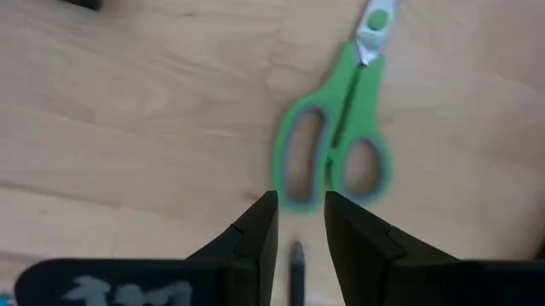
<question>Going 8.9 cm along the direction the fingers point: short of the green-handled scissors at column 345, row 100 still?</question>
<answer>no</answer>
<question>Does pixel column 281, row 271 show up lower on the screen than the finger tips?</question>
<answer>Yes.</answer>
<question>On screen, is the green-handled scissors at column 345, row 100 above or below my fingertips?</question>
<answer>In the image, the green-handled scissors at column 345, row 100 is above the fingertips.</answer>
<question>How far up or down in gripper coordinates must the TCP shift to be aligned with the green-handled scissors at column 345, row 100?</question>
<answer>Move 2.9 cm up.</answer>
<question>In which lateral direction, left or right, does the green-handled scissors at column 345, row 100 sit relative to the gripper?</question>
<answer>Easy: right.</answer>
